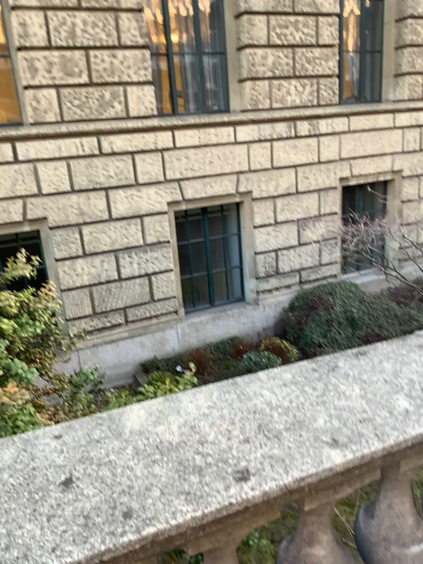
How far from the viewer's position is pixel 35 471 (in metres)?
0.77

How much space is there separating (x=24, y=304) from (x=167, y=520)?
1.50 meters

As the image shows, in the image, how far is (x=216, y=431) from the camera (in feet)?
2.85

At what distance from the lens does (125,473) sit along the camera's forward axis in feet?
2.53

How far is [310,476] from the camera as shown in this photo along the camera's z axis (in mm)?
783

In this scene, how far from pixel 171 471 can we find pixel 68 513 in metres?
0.17

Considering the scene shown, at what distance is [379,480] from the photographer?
1189 millimetres

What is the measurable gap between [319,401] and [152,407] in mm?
347

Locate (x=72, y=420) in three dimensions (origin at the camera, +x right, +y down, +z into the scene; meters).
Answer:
(-0.29, 0.31, 0.98)

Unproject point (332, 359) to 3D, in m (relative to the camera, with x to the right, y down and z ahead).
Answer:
(0.30, 0.20, 1.13)

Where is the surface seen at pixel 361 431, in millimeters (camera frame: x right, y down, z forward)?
(283, 293, 874)

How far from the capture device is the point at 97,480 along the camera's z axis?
756 mm

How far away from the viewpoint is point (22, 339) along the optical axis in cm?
206

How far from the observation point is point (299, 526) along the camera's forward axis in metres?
1.12

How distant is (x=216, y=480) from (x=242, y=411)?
0.18 metres

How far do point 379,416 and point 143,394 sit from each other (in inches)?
29.5

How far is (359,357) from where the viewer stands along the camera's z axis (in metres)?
1.13
